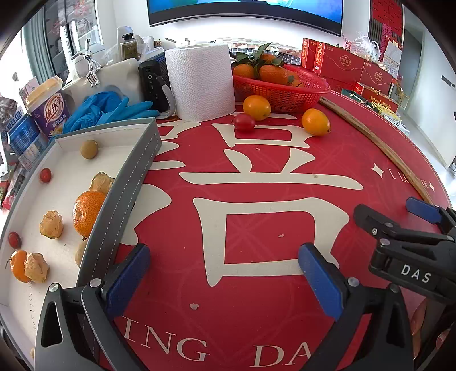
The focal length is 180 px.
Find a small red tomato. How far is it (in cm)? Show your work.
Pixel: (244, 123)
Edges: (234, 117), (254, 127)
Size in pixels = sqrt((254 - 234)^2 + (127 - 117)^2) = 22 px
Real size: about 2.4 cm
Depth = focal length * real size / size in pixels = 180 * 2.4 / 22 = 19.6 cm
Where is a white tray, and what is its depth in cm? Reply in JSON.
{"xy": [79, 173], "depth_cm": 16.4}
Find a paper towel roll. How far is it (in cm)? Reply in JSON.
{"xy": [200, 75], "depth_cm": 16.3}
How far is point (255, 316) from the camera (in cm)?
8.8
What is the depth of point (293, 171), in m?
0.156
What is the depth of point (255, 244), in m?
0.117
